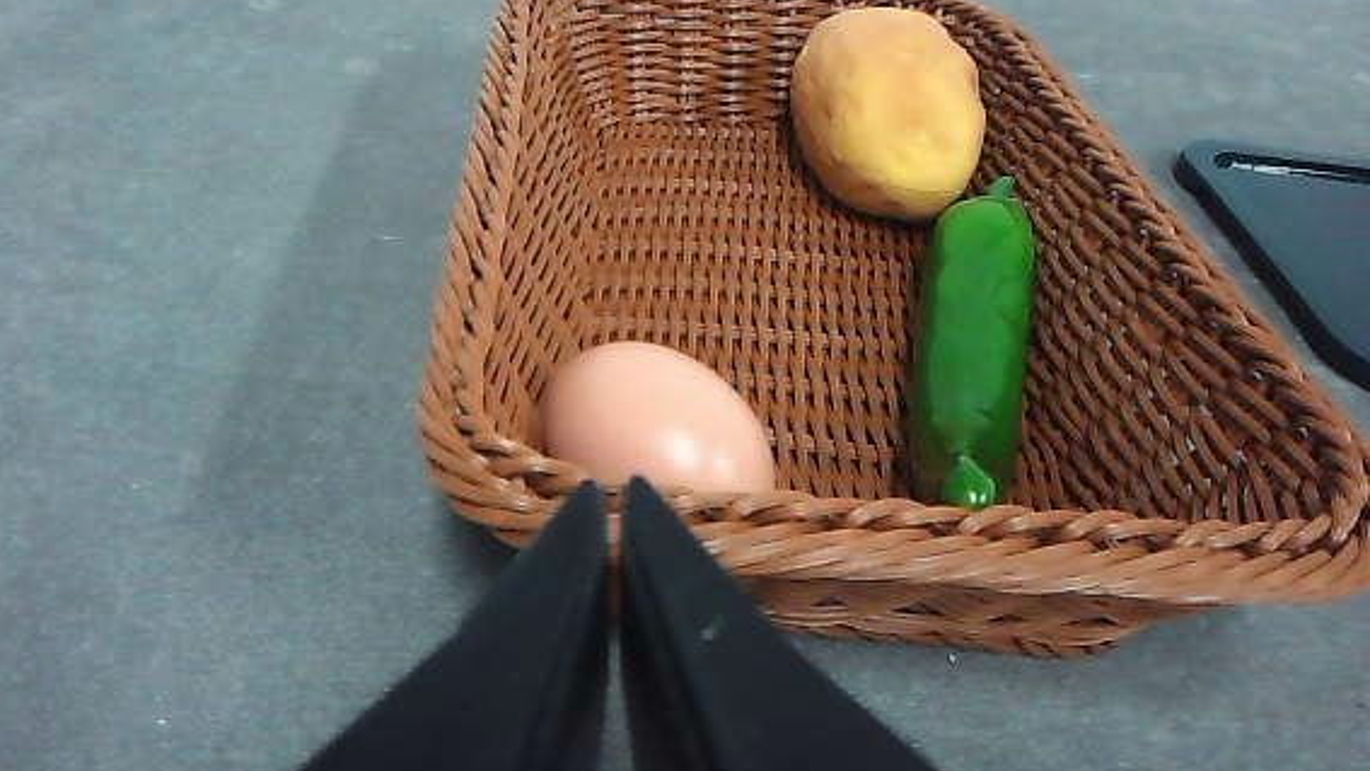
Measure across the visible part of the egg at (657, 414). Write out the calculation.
Real span ≈ 4.9 cm
Edge pixels: (541, 407), (758, 421)
Span in the image = sqrt((758 - 541)^2 + (421 - 407)^2) = 217 px
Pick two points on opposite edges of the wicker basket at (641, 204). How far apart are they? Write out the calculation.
Real span ≈ 19.4 cm
Edge pixels: (445, 271), (1289, 348)
Span in the image = sqrt((1289 - 445)^2 + (348 - 271)^2) = 848 px
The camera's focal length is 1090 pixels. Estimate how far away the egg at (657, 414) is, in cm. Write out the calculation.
Depth = focal length * real span / span in the image = 1090 * 4.9 / 217 = 24.6 cm
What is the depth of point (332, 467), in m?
0.278
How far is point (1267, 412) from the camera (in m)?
0.243
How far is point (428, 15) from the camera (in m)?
0.527
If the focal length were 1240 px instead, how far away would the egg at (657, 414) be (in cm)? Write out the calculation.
Depth = focal length * real span / span in the image = 1240 * 4.9 / 217 = 28.0 cm
